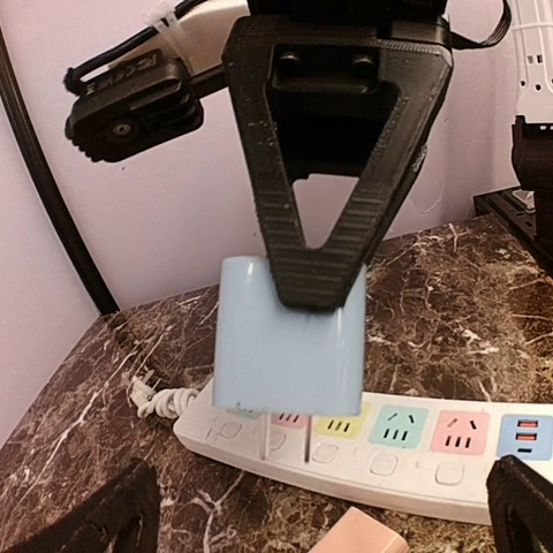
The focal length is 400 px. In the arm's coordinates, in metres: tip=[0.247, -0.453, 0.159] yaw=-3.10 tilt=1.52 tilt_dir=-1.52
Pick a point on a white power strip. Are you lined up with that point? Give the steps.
White power strip: pixel (417, 455)
Going straight down, the gripper lands: below the picture
Offset right in the picture ≈ 0.022 m
Offset up in the picture ≈ 0.089 m
Picture right, in the arm's axes = (cos(yaw), sin(yaw)) = (cos(-3.10), sin(-3.10)) = (-0.999, -0.042)
Picture up, in the arm's axes = (-sin(yaw), cos(yaw)) = (0.042, -0.999)
Move = offset right * picture right + offset up * picture up = 0.022 * (-0.999, -0.042) + 0.089 * (0.042, -0.999) = (-0.018, -0.090) m
Goal = tip + move = (0.247, -0.453) + (-0.018, -0.090) = (0.229, -0.543) m
Length of the move = sqrt((-0.018)^2 + (-0.090)^2) = 0.092 m
Lined up (within 0.02 m)? 0.092 >= 0.02, so no
